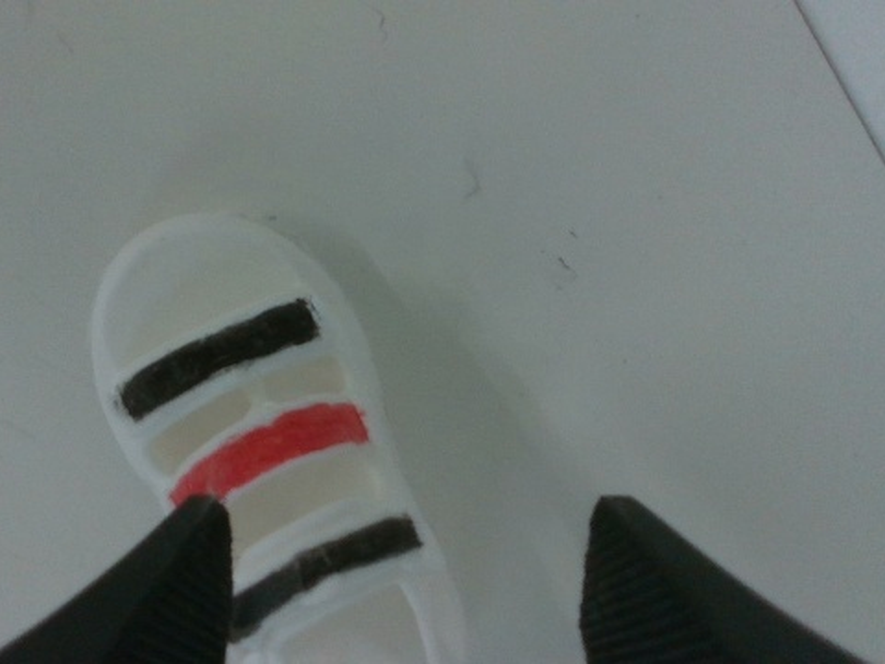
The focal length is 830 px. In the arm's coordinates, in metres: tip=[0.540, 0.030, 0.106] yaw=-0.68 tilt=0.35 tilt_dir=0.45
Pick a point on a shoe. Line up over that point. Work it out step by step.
Shoe: at (262, 443)
Going straight down, the gripper lands at: (352, 461)
Error right in the picture ≈ -0.020 m
Error up in the picture ≈ 0.006 m
Picture right, in the arm's axes = (cos(yaw), sin(yaw)) = (cos(-0.68), sin(-0.68)) = (0.778, -0.629)
Picture up, in the arm's axes = (-sin(yaw), cos(yaw)) = (0.629, 0.778)
Move = error right · picture right + error up · picture up = -0.020 · (0.778, -0.629) + 0.006 · (0.629, 0.778) = (-0.012, 0.017) m
New position = tip + move = (0.540, 0.030) + (-0.012, 0.017) = (0.528, 0.047) m
Distance to move = √((-0.012)² + 0.017²) = 0.021 m
Lined up before moving (within 0.02 m)? 0.021 ≥ 0.02, so no
